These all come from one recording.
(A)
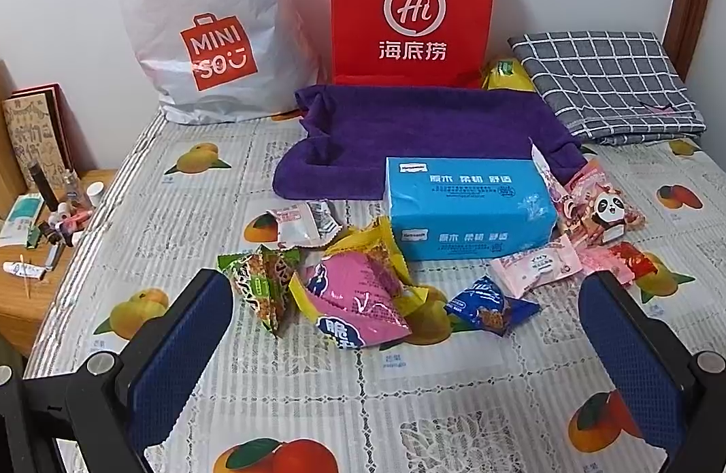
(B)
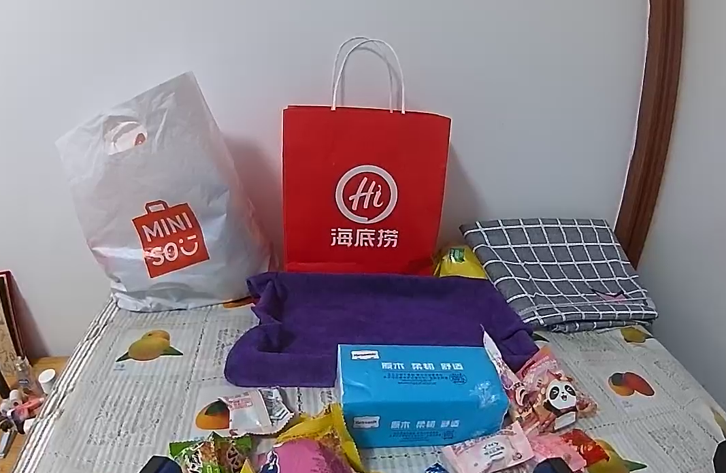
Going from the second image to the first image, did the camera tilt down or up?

down

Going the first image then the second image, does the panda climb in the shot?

no

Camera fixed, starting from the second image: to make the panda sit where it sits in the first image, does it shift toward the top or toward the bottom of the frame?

toward the top

